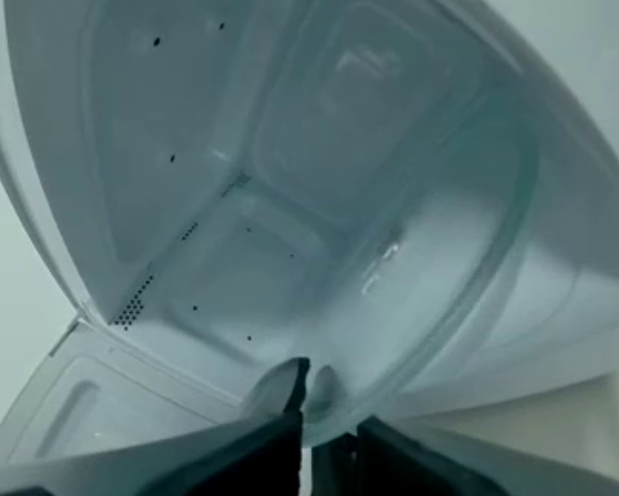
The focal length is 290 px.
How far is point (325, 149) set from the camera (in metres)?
0.318

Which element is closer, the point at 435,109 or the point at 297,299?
the point at 435,109

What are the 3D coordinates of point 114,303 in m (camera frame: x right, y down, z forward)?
(-0.161, 0.043, 0.213)

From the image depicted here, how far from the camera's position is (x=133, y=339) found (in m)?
0.222

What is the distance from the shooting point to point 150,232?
0.236m

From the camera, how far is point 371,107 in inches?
10.46

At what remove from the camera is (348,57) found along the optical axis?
0.238m

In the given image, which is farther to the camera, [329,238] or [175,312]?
[329,238]

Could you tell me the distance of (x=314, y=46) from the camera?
0.779 feet

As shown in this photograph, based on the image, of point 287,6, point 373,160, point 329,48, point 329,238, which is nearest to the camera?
point 287,6

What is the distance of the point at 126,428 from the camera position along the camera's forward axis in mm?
190

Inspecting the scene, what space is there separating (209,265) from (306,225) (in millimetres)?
139

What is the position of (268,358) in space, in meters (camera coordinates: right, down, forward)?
(-0.042, 0.109, 0.274)

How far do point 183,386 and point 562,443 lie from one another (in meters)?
0.263

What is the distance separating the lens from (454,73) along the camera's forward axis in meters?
0.213

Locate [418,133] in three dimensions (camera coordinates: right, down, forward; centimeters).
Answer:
(10.6, -11.5, 26.6)

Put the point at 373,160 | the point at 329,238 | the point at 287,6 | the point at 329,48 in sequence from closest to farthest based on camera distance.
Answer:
the point at 287,6 → the point at 329,48 → the point at 373,160 → the point at 329,238

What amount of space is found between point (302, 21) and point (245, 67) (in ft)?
0.206

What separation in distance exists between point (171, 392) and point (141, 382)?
2.7cm

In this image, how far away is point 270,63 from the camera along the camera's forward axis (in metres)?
0.243

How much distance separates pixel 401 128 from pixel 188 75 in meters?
0.197

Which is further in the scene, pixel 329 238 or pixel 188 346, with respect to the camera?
pixel 329 238

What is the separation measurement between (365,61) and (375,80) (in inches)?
0.77
